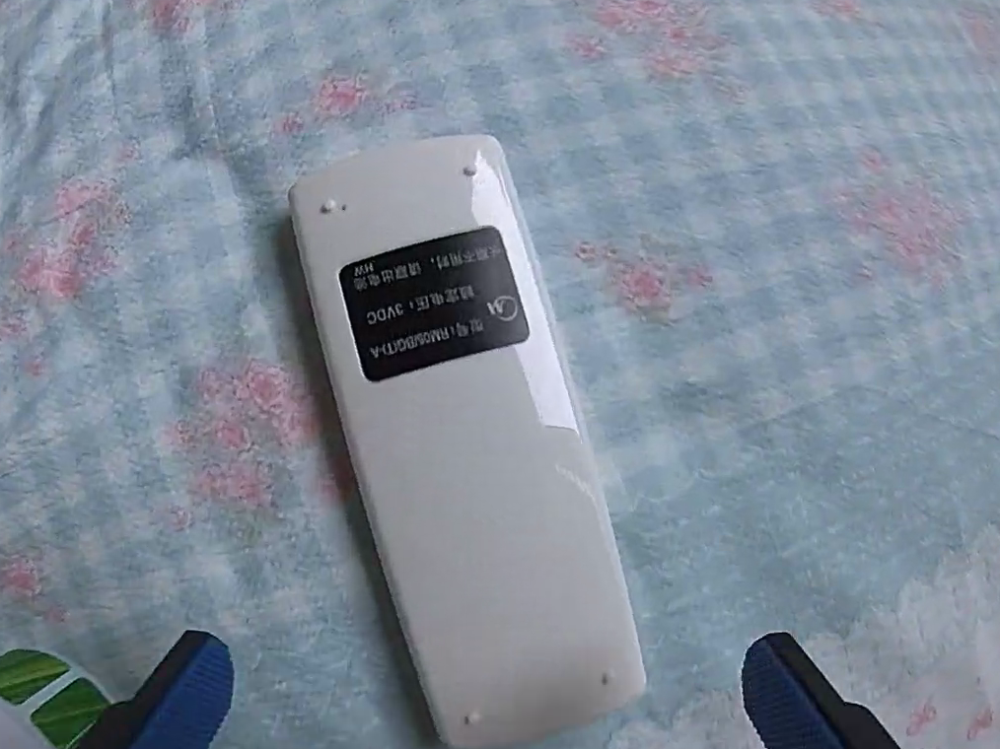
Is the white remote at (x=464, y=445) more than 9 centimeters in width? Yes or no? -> no
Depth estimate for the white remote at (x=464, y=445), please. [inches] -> 5.3 inches
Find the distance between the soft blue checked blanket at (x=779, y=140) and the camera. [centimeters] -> 14.5 centimeters
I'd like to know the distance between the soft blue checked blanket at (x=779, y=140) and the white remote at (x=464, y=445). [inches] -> 5.1 inches
